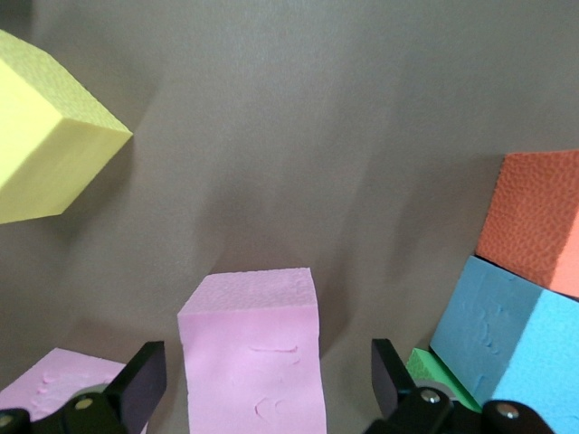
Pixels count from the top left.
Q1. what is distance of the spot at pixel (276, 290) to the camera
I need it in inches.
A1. 6.5

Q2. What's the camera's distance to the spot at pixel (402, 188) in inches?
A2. 7.7

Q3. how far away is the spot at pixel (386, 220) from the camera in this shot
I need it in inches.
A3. 7.8

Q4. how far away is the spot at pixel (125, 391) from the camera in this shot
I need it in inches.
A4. 4.5

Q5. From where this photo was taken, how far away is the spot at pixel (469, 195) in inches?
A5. 7.8

